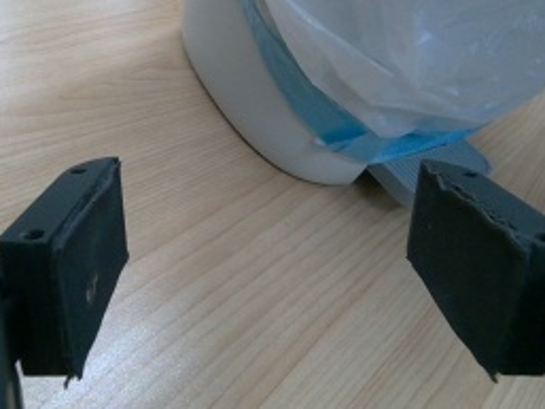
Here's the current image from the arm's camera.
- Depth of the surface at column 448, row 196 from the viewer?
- 0.095 m
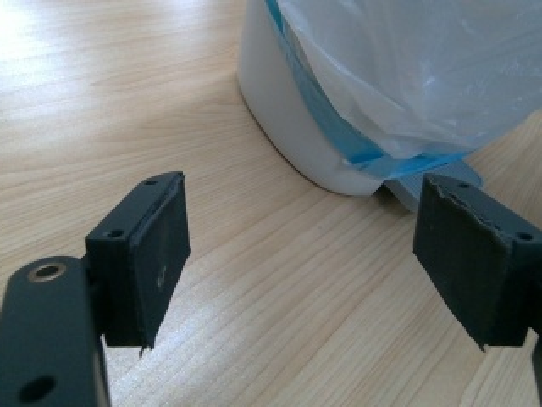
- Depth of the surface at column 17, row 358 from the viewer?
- 0.053 m
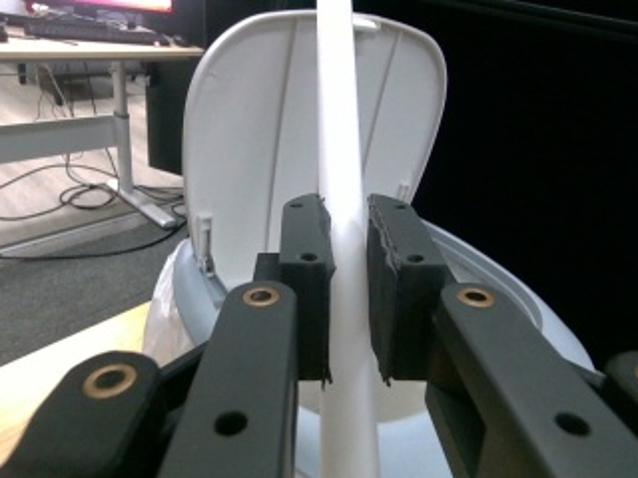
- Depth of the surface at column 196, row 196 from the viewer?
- 0.205 m
